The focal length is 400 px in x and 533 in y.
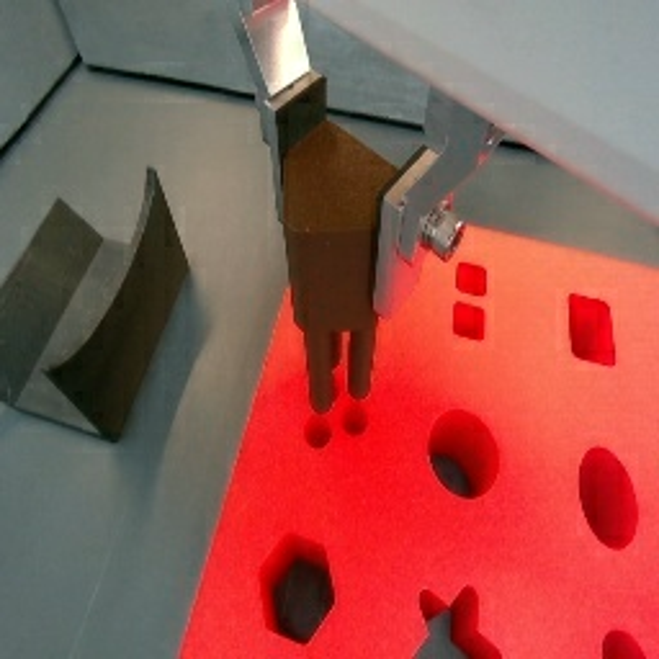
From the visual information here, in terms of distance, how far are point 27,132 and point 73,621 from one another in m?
0.37

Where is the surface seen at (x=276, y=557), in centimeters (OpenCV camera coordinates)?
(-2.2, 8.4, 19.7)

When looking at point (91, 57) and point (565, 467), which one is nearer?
point (565, 467)

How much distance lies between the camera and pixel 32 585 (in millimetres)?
230

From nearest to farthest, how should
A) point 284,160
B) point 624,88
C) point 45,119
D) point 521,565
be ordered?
1. point 624,88
2. point 284,160
3. point 521,565
4. point 45,119

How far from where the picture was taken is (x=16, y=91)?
0.40m

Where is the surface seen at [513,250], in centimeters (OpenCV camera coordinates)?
(12.3, -3.8, 25.7)

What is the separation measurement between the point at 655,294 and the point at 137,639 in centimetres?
33.4

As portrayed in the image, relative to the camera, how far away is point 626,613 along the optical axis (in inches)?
6.75

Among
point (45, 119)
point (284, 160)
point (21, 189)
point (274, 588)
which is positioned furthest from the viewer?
point (45, 119)

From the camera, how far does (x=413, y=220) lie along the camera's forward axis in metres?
0.11

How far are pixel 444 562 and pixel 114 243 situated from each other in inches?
11.88

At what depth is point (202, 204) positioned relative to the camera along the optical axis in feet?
1.16

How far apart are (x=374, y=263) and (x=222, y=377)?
180 millimetres

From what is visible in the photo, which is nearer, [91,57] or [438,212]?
[438,212]

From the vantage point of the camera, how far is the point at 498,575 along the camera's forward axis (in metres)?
0.18

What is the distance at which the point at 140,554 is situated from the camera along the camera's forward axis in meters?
0.23

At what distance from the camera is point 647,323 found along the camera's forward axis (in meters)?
0.23

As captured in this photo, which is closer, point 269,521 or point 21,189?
point 269,521

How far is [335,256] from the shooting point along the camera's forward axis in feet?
0.42

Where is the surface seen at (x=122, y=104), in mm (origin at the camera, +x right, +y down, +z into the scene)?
(-212, -179, 423)

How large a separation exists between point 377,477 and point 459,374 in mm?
65

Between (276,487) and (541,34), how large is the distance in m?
0.18
